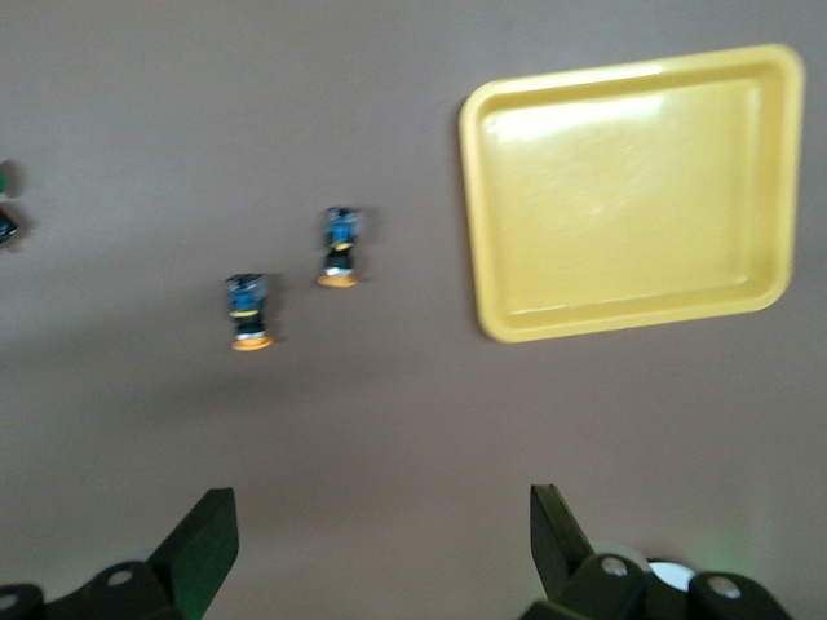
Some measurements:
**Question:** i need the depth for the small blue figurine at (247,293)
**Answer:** 512 millimetres.

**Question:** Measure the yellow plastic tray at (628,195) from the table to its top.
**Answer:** 29 millimetres.

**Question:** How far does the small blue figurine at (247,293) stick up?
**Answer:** 37 millimetres.

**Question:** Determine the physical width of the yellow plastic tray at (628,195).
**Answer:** 334 millimetres.

